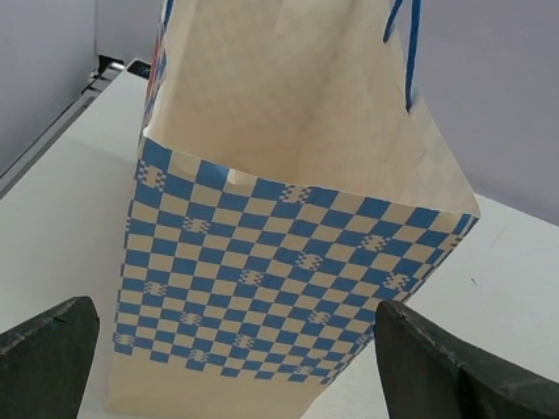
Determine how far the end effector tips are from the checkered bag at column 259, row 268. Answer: 10.7 centimeters
